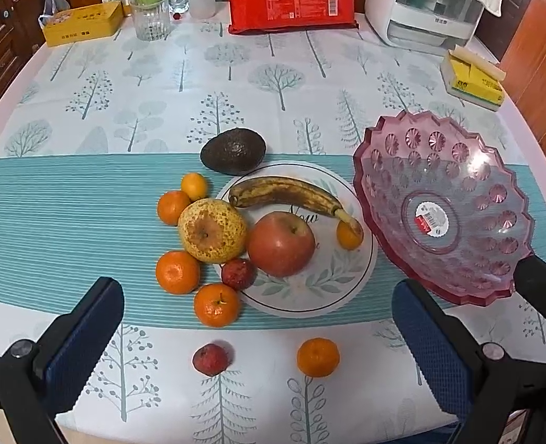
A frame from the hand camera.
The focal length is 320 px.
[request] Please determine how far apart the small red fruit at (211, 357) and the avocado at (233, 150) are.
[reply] 231 mm.
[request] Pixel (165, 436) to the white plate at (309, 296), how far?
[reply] 214 mm.
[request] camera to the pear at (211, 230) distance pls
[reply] 312 mm.
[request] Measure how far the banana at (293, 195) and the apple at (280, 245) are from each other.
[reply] 76 mm.
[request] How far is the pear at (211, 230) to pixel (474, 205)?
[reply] 367 mm.
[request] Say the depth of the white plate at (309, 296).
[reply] 342 mm.
